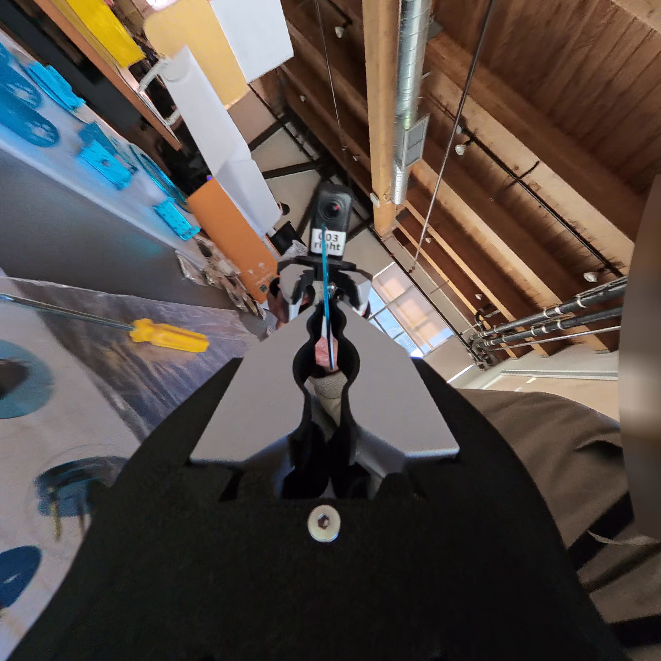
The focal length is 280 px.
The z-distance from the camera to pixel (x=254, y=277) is 57.0 centimeters.
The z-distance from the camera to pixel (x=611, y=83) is 200.7 centimeters.
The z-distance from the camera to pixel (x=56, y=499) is 10.5 centimeters.
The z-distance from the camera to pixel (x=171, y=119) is 108.4 centimeters.
